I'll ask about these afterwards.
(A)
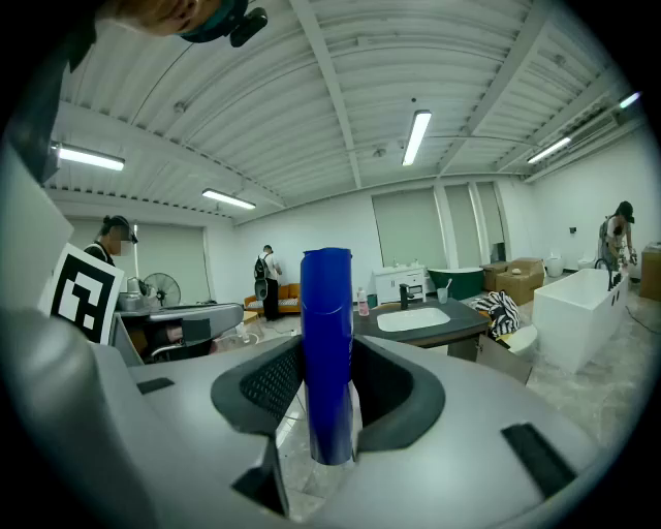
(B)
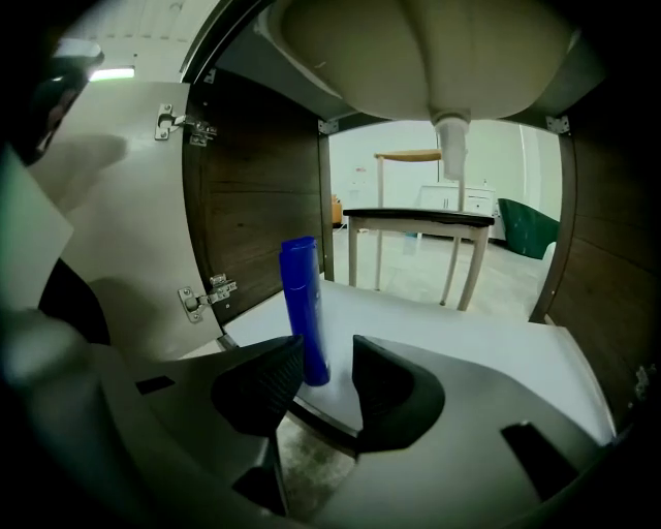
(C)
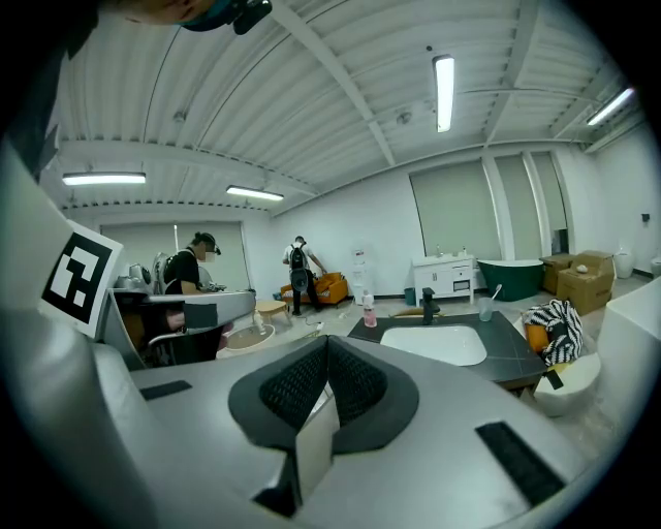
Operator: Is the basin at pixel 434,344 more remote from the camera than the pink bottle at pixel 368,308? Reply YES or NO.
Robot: NO
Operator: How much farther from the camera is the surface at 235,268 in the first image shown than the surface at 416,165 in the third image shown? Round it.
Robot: 5 ft
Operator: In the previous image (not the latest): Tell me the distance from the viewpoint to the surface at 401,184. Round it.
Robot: 7 ft
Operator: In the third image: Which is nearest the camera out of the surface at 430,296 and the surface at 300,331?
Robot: the surface at 430,296
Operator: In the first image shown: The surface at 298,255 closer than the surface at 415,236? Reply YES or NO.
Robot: NO
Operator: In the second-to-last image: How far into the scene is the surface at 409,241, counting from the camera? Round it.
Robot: 6 ft
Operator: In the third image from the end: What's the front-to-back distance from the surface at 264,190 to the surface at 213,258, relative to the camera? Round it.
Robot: 2 ft
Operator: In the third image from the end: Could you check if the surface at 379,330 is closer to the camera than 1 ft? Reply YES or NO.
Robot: NO
